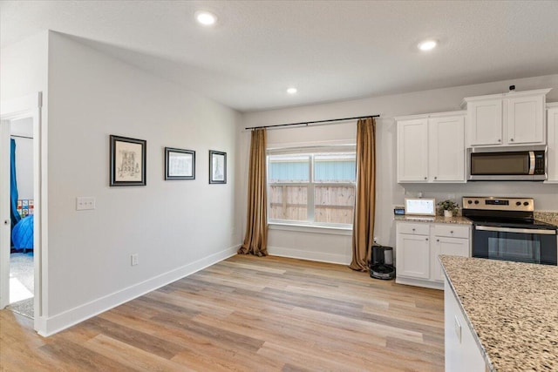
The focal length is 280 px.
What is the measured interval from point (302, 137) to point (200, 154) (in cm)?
178

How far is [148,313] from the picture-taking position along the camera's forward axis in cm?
292

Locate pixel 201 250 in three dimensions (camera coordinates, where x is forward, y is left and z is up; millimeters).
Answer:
(4434, 1225, -1024)

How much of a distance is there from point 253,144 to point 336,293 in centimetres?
301

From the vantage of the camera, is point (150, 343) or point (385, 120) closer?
point (150, 343)

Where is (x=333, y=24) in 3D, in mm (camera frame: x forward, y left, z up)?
(2420, -472, 1398)

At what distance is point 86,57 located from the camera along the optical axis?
2.81m

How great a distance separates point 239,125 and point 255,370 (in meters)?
4.26

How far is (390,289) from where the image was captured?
11.7ft

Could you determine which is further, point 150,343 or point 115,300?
point 115,300

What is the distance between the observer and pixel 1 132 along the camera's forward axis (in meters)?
2.92

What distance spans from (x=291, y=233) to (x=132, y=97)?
10.8 feet

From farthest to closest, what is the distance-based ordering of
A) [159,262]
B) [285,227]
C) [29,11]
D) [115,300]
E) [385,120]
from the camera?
1. [285,227]
2. [385,120]
3. [159,262]
4. [115,300]
5. [29,11]

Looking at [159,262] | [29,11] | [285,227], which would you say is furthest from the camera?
[285,227]

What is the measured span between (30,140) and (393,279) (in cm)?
756

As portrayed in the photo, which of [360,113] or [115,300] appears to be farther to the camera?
[360,113]

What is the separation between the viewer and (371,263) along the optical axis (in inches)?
167

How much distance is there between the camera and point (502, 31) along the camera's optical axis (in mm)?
2477

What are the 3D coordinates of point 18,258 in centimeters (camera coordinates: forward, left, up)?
(474, 442, -123)

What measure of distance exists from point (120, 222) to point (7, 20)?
6.74 ft

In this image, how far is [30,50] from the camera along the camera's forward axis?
104 inches

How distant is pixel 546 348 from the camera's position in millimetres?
771

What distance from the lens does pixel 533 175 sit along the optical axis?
3312mm
